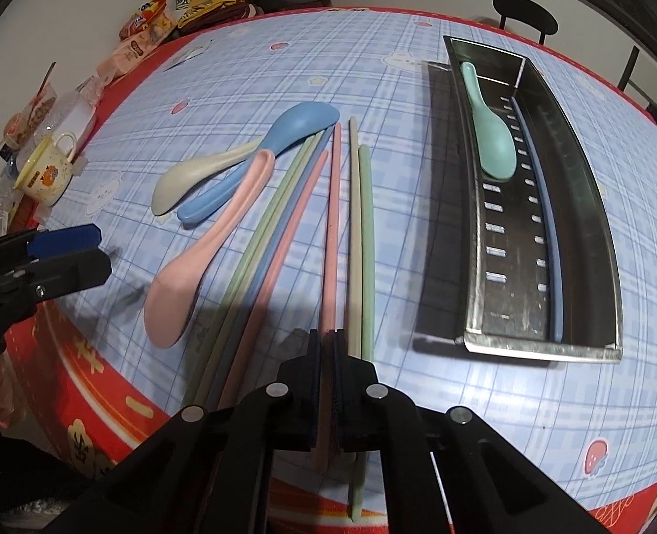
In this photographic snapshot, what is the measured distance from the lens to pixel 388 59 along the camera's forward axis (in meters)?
0.233

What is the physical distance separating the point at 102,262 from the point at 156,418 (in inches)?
4.12

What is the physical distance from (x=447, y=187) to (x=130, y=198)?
10.72 inches

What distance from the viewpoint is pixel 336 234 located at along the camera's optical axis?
0.157 meters

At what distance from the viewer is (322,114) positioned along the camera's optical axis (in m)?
0.186

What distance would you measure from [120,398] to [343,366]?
171mm

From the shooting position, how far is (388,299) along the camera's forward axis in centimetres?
14.0

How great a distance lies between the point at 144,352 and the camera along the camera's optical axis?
14.8 cm

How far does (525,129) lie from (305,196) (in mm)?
197

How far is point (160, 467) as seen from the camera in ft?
0.152

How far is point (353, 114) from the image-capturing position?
199mm

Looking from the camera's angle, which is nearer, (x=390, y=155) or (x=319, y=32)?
(x=390, y=155)

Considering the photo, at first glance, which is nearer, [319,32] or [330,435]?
[330,435]

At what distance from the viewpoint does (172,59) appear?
37.0 centimetres

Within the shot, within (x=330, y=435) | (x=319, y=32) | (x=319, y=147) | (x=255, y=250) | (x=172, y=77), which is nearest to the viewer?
(x=330, y=435)

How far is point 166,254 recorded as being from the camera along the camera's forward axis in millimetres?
174

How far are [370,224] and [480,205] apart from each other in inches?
2.54

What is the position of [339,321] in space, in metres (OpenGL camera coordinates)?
(0.006, -0.028, -0.139)

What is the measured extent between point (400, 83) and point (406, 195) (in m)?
0.140

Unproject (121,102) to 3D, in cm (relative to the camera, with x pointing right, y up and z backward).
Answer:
(-39.8, 31.9, -34.0)

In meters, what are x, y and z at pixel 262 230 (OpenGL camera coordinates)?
(-0.040, 0.022, -0.164)

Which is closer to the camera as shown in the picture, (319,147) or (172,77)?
(319,147)

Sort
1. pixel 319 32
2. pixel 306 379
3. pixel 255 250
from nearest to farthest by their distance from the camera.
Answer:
pixel 306 379
pixel 255 250
pixel 319 32
